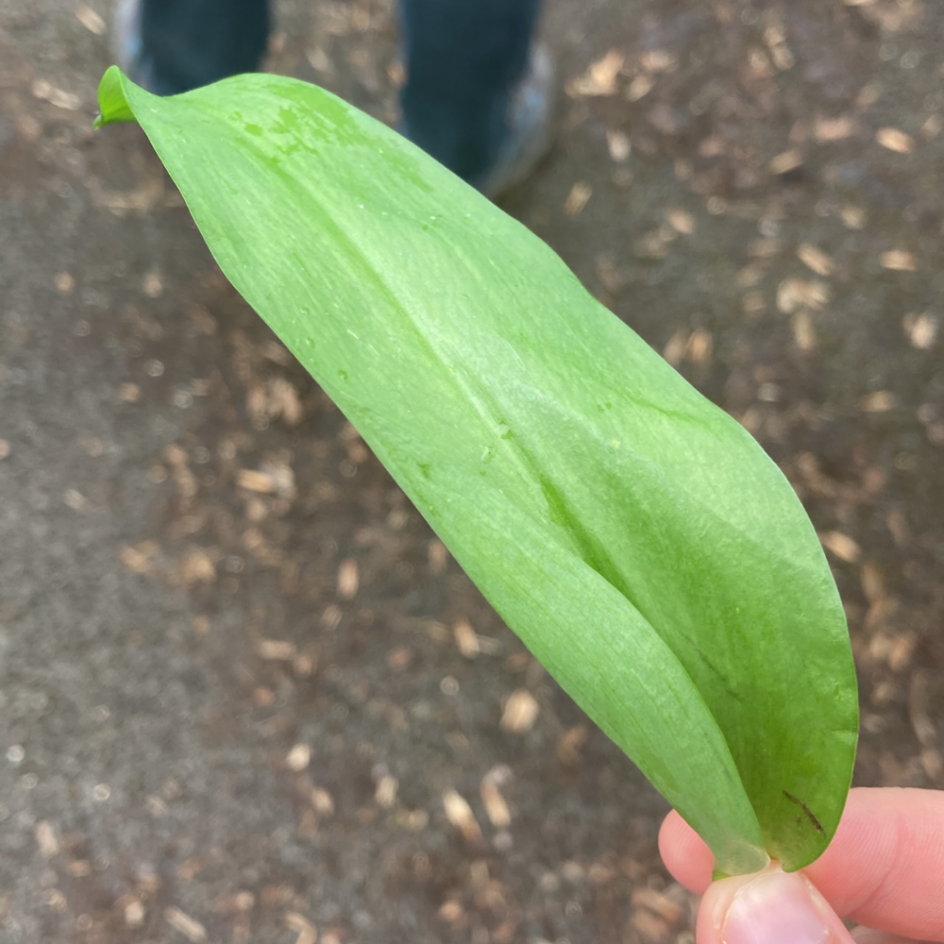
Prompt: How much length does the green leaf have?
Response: 0.145 metres

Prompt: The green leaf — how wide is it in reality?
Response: 0.039 metres

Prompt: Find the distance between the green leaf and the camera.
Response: 0.152 metres

